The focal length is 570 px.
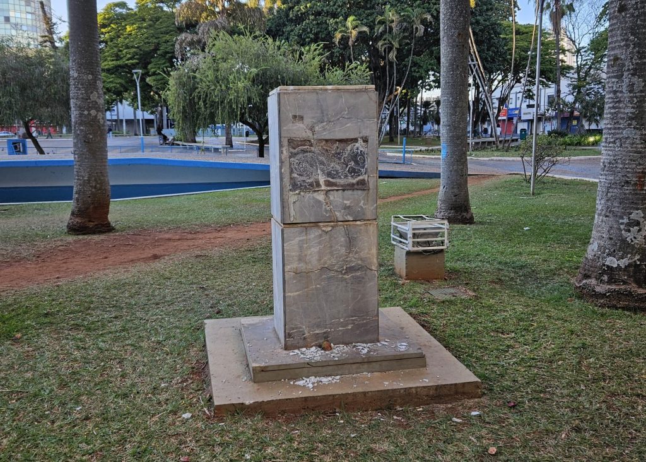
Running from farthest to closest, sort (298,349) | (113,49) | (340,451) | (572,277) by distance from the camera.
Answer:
1. (113,49)
2. (572,277)
3. (298,349)
4. (340,451)

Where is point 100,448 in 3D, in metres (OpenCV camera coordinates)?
(-1.24, 1.21, 3.18)

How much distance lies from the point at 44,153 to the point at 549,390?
3085cm

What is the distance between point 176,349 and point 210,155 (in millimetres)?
24452

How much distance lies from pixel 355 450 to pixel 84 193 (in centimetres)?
853

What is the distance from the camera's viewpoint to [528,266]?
273 inches

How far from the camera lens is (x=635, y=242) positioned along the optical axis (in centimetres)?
524

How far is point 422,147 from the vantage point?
135 ft

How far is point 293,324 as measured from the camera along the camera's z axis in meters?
3.99

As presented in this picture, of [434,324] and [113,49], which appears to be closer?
[434,324]

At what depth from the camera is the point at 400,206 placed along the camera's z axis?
13055mm

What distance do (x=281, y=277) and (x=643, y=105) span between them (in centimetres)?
370

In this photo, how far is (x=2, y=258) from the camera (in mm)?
8195

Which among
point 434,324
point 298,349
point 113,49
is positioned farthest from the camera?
point 113,49

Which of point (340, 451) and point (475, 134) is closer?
point (340, 451)

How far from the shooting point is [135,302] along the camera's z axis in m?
5.90

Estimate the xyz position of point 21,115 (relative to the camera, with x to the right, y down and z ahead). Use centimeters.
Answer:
(-1437, -552, 2717)

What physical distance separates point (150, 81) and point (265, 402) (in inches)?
1505

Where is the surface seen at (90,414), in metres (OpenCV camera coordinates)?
(-1.44, 1.14, 3.53)

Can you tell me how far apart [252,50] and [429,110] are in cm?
4661

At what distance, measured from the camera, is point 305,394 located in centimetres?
360

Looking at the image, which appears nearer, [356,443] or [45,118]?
[356,443]

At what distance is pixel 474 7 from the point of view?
111 ft
